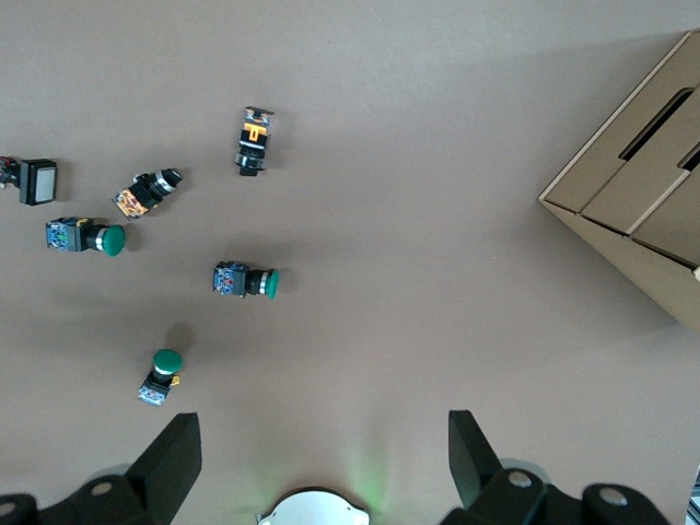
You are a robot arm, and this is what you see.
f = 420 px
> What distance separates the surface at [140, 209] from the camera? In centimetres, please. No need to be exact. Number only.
49
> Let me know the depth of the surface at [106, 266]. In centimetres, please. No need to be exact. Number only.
54
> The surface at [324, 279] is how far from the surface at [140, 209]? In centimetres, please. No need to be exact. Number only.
24
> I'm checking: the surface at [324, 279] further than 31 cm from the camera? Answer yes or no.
Yes
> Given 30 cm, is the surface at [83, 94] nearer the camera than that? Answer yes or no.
No
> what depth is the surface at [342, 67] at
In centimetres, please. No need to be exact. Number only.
48
